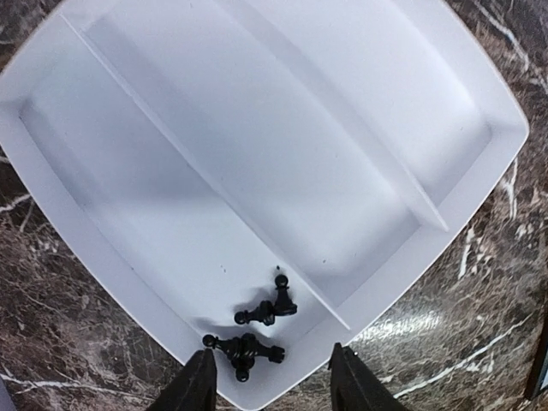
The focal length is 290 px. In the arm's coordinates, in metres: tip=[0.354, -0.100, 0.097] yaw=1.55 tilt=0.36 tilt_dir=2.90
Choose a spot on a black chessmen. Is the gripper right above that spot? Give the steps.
Black chessmen: at (242, 350)
Where the gripper would land: (261, 286)
Offset right in the image ≈ -0.013 m
Offset up in the image ≈ -0.039 m
Image right, in the arm's axes = (cos(yaw), sin(yaw)) = (cos(1.55), sin(1.55)) = (0.021, 1.000)
Image up, in the arm's axes = (-sin(yaw), cos(yaw)) = (-1.000, 0.021)
Move = offset right × image right + offset up × image up = -0.013 × (0.021, 1.000) + (-0.039) × (-1.000, 0.021) = (0.039, -0.014) m
New position = tip + move = (0.354, -0.100) + (0.039, -0.014) = (0.393, -0.114) m
Length of the move = √(0.039² + (-0.014)²) = 0.041 m
Lined up (within 0.02 m)? 0.041 ≥ 0.02, so no
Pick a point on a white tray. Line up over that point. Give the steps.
White tray: at (204, 145)
Where the gripper would land: (261, 286)
Offset right in the image ≈ -0.033 m
Offset up in the image ≈ 0.085 m
Image right, in the arm's axes = (cos(yaw), sin(yaw)) = (cos(1.55), sin(1.55)) = (0.021, 1.000)
Image up, in the arm's axes = (-sin(yaw), cos(yaw)) = (-1.000, 0.021)
Move = offset right × image right + offset up × image up = -0.033 × (0.021, 1.000) + 0.085 × (-1.000, 0.021) = (-0.086, -0.031) m
New position = tip + move = (0.354, -0.100) + (-0.086, -0.031) = (0.268, -0.131) m
Length of the move = √((-0.086)² + (-0.031)²) = 0.091 m
Lined up before moving (within 0.02 m)? 0.091 ≥ 0.02, so no
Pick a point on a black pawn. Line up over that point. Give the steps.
Black pawn: at (284, 307)
Where the gripper would land: (261, 286)
Offset right in the image ≈ 0.013 m
Offset up in the image ≈ -0.014 m
Image right, in the arm's axes = (cos(yaw), sin(yaw)) = (cos(1.55), sin(1.55)) = (0.021, 1.000)
Image up, in the arm's axes = (-sin(yaw), cos(yaw)) = (-1.000, 0.021)
Move = offset right × image right + offset up × image up = 0.013 × (0.021, 1.000) + (-0.014) × (-1.000, 0.021) = (0.014, 0.013) m
New position = tip + move = (0.354, -0.100) + (0.014, 0.013) = (0.368, -0.087) m
Length of the move = √(0.014² + 0.013²) = 0.019 m
Lined up before moving (within 0.02 m)? 0.019 < 0.02, so yes
